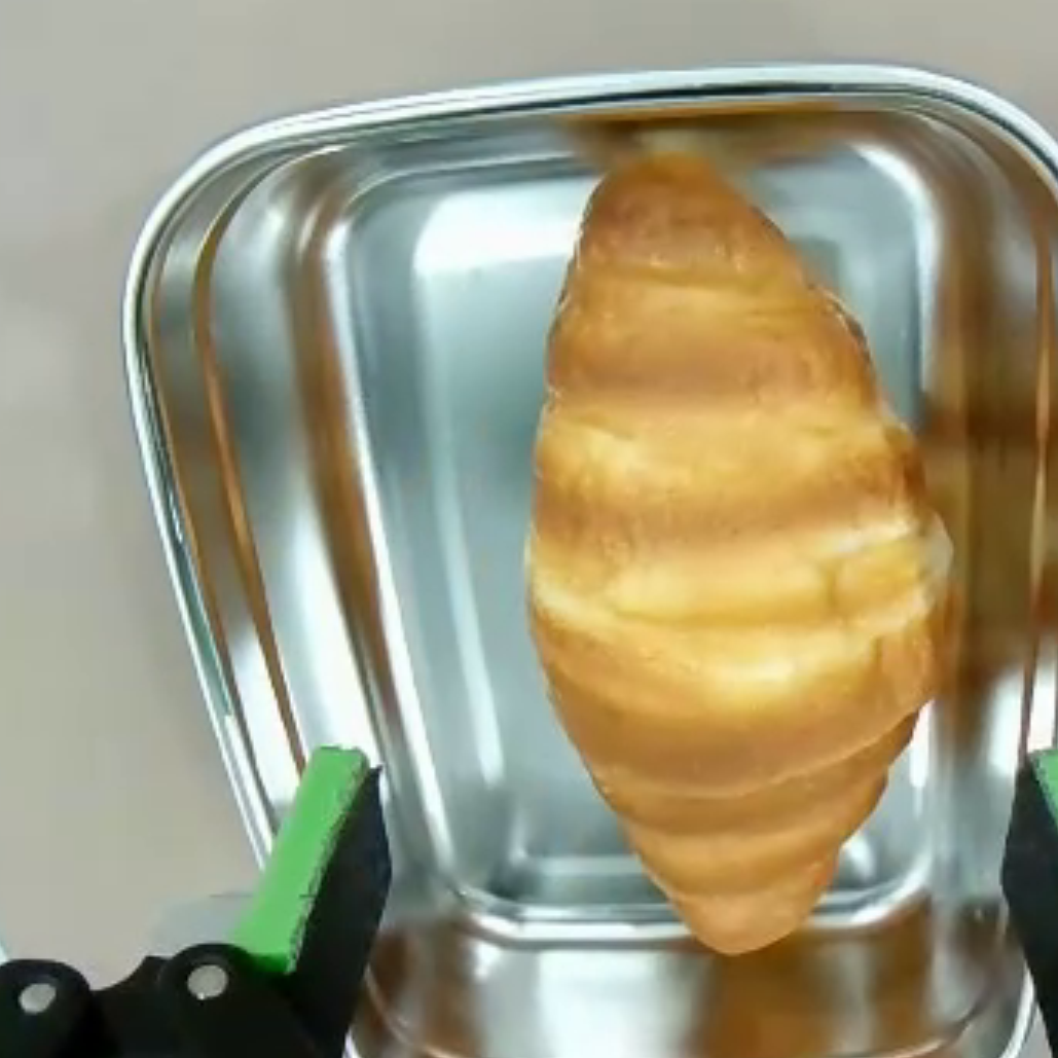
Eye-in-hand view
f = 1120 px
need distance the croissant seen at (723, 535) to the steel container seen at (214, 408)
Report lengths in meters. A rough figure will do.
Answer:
0.08 m
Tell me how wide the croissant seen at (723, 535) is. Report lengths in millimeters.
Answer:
64 mm
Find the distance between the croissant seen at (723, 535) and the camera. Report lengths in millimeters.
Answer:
156 mm
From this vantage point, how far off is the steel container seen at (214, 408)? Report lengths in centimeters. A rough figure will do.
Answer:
15 cm
